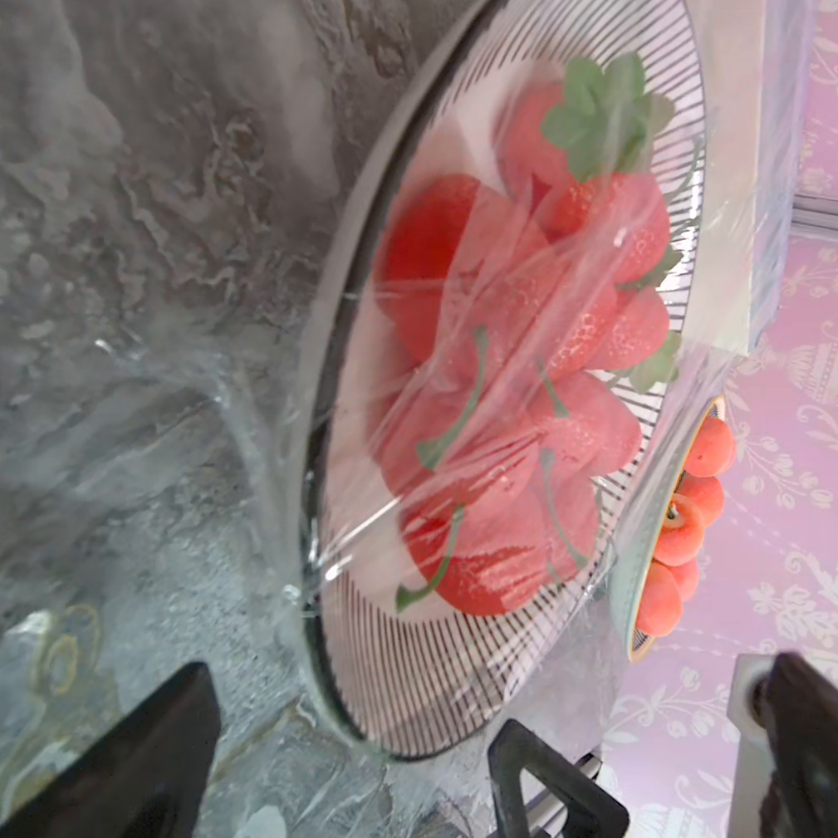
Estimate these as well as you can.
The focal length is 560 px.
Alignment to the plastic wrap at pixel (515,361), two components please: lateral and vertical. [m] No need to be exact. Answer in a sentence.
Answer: Lining up the fingers on the plastic wrap at pixel (515,361) means moving them 0.00 metres to the right and 0.03 metres up.
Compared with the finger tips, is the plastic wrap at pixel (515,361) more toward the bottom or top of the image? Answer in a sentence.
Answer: The plastic wrap at pixel (515,361) is closer to the top edge than the finger tips.
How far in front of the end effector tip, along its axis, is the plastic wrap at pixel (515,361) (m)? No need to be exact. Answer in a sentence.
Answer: In the pointing direction, the distance still to close between the jaws and the plastic wrap at pixel (515,361) is 0.05 metres.
